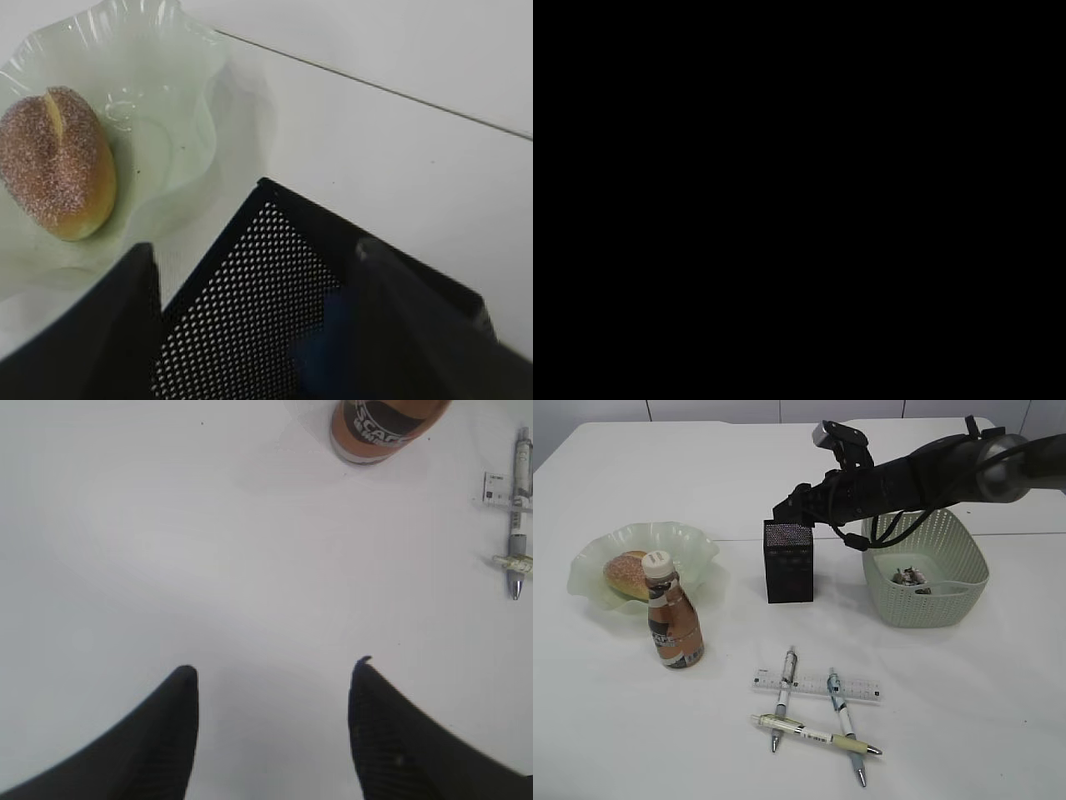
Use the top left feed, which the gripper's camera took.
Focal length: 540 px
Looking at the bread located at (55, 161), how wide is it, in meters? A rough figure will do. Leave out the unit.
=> 0.06
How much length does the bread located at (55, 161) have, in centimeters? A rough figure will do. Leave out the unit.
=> 9
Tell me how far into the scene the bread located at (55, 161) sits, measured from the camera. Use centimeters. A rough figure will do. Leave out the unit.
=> 30
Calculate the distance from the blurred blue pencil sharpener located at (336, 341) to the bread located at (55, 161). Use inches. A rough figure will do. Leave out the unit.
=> 7
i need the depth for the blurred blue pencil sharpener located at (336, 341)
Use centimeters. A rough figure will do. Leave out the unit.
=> 21
